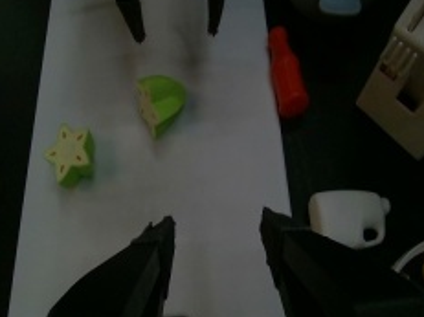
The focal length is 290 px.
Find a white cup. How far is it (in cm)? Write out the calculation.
Position in the image: (345, 217)
Opposite edges: (311, 219), (384, 219)
Span in pixels = 384 - 311 = 73 px
Actual span ≈ 5.8 cm
Depth = focal length × actual span / span in pixels = 290 × 5.8 / 73 = 23.0 cm
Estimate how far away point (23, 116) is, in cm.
30.9
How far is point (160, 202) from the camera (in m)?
0.27
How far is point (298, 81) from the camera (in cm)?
27.0
